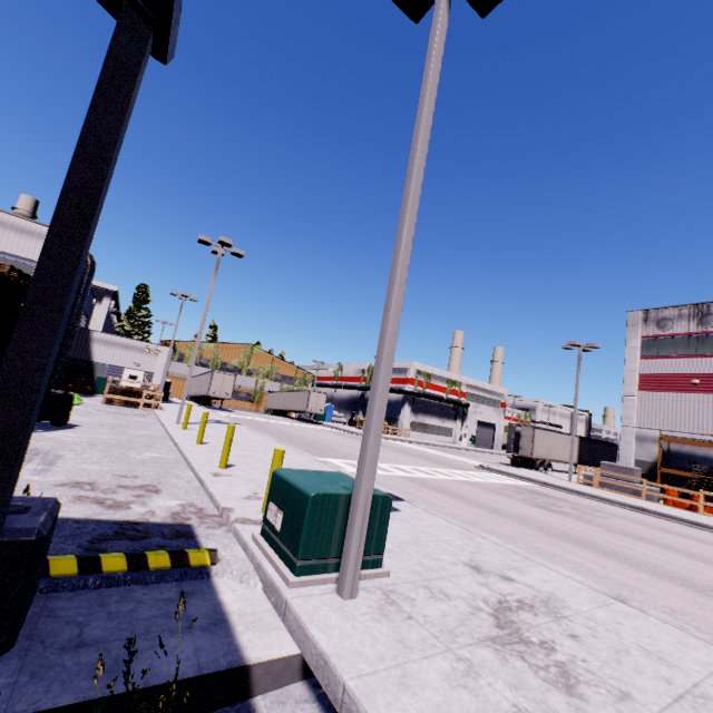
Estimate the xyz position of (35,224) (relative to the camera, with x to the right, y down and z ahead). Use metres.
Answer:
(-19.48, -8.00, 21.61)

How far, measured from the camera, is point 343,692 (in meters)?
2.86

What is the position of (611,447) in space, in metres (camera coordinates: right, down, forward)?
(27.69, 9.88, 38.78)

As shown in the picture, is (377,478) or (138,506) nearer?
(138,506)

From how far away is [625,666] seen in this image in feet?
12.4

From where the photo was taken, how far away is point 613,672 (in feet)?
11.9

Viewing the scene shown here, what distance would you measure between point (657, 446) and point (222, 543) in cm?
3413

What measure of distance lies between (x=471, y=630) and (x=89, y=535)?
5.07 meters

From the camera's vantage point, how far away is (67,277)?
289 centimetres

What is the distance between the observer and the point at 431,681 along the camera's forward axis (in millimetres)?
3053

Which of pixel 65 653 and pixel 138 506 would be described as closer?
pixel 65 653

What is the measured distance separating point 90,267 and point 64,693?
33.4 m

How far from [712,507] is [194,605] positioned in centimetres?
2802

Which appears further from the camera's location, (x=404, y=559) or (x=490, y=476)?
(x=490, y=476)

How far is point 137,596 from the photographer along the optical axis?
3.89 m

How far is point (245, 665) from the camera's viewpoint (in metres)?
3.19

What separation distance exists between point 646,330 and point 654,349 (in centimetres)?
174

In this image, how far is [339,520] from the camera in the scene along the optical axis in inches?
181

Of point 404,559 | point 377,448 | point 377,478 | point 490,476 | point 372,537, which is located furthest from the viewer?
point 490,476

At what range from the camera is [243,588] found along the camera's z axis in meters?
4.42

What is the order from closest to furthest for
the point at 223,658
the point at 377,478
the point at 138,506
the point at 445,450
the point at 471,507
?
the point at 223,658 < the point at 138,506 < the point at 471,507 < the point at 377,478 < the point at 445,450

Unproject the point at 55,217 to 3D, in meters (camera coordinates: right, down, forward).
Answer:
(-2.42, -1.11, 2.87)

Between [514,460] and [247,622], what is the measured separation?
34.9 m
